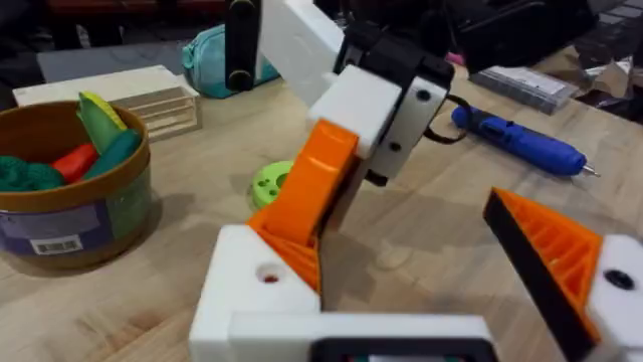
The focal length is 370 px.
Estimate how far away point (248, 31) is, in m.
0.30
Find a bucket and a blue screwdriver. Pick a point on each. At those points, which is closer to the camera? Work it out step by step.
Bucket: pixel (69, 191), depth ≈ 25.8 cm
Blue screwdriver: pixel (517, 141), depth ≈ 56.0 cm
Comparison: 25.8 < 56.0
Closer: bucket
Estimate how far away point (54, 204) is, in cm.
25.9
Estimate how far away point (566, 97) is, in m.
0.74
